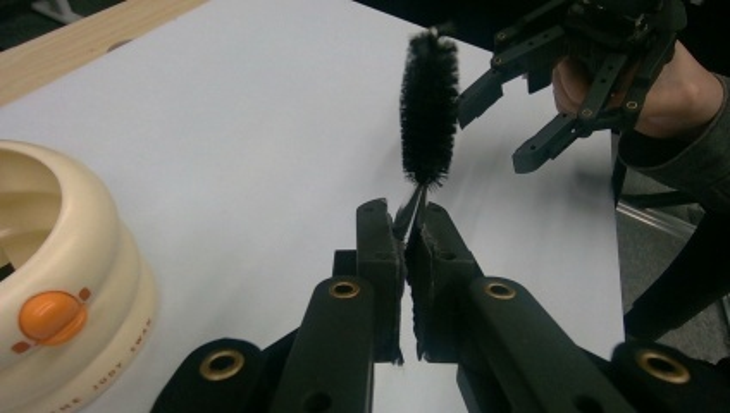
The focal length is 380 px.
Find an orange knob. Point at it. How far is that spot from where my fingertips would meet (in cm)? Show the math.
Where the fingertips would meet: at (397, 231), depth ≈ 11.4 cm
Orange knob: at (52, 320), depth ≈ 12.6 cm
Ahead = object depth - fingertip depth = 12.6 - 11.4 = 1.2 cm
Right of the fingertips ≈ -11.6 cm
Down from the fingertips ≈ 3.1 cm
Total distance = √(ahead² + right² + down²) = √(1.2² + (-11.6)² + 3.1²) = 12.1 cm
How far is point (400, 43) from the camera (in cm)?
46.7
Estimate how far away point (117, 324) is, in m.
0.17
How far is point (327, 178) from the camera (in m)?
0.31
